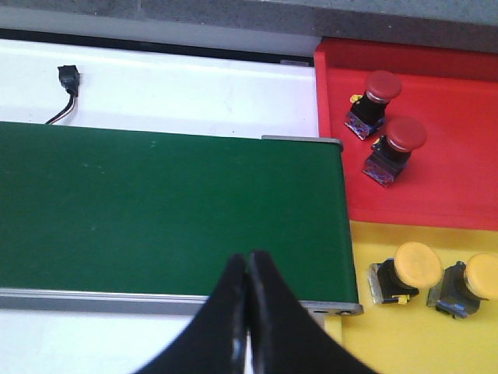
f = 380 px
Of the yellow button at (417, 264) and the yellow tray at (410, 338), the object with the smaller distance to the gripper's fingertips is the yellow button.
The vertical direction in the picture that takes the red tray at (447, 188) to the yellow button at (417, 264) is down.
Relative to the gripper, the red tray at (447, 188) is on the right.
